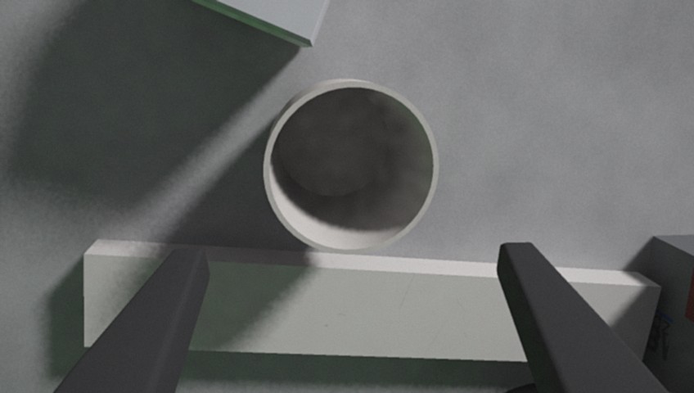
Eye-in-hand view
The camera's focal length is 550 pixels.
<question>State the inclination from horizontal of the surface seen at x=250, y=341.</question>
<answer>Roughly 0 deg</answer>
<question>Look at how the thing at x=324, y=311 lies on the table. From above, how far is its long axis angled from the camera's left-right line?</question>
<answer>Roughly 6 deg</answer>
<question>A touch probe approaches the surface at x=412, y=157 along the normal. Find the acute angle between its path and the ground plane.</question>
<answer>Roughly 3 deg</answer>
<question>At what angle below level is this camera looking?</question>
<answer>Roughly 74 deg</answer>
